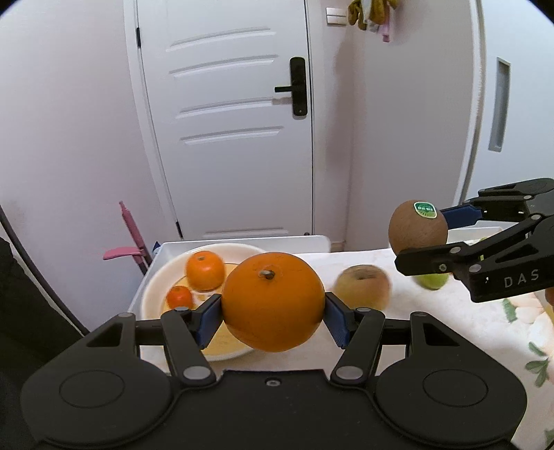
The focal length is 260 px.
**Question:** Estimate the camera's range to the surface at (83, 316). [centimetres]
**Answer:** About 66.8 cm from the camera.

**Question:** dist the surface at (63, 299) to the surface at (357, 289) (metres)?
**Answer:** Best guess: 0.812 m.

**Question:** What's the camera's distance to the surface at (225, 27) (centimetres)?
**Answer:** About 82.6 cm.

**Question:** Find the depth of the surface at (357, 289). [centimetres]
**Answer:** About 28.3 cm from the camera.

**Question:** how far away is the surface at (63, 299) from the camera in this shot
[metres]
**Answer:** 0.585 m from the camera.

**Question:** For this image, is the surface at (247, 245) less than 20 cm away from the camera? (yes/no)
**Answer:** No.

